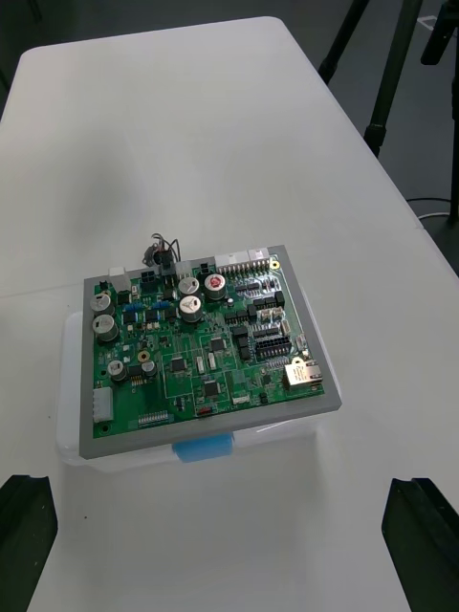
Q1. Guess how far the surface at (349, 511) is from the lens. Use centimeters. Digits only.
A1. 35.8

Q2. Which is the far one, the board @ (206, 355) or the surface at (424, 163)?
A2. surface at (424, 163)

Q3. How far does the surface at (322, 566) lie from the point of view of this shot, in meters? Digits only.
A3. 0.335

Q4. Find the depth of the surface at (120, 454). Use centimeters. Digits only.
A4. 27.4

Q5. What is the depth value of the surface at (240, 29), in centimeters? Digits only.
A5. 101.4

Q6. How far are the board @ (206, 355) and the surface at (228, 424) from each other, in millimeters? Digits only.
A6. 57

